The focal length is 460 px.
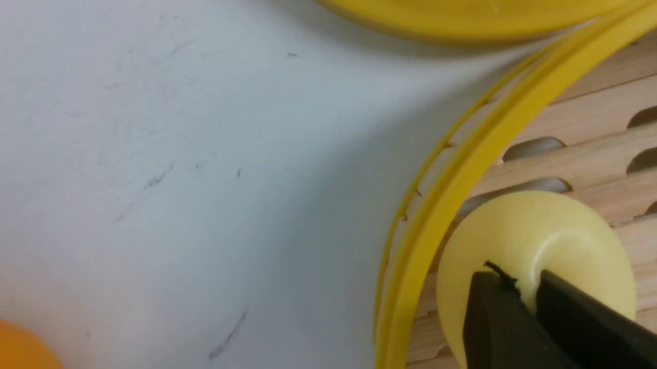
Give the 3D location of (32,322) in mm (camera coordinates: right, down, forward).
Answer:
(-127, 56, 198)

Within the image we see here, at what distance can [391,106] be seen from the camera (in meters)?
0.177

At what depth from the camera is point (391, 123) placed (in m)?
0.178

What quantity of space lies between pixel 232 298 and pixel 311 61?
0.100 m

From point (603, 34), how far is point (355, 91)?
0.088 meters

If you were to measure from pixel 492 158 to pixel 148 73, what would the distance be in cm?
13.8

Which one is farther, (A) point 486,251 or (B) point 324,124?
(B) point 324,124

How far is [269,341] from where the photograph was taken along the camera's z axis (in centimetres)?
19.0

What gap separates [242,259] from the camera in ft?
0.617

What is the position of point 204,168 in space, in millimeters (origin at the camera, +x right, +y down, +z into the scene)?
(-51, -9, 186)

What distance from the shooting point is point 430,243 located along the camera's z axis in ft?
0.391

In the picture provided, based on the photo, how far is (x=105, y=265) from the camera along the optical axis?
19.4cm

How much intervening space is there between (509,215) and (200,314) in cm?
13.0

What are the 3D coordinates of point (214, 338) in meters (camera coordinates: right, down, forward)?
(-0.048, 0.061, 0.192)

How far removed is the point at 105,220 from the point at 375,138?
0.379 feet

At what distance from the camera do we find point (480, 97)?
17.4 cm

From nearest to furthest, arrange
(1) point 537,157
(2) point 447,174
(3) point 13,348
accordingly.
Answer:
(2) point 447,174
(1) point 537,157
(3) point 13,348

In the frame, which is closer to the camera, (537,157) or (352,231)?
(537,157)

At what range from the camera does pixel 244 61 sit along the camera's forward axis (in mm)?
181

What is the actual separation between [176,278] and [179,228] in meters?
0.021

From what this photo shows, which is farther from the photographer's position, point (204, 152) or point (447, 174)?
point (204, 152)

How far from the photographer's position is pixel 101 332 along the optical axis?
0.645 ft

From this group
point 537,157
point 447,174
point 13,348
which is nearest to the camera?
point 447,174
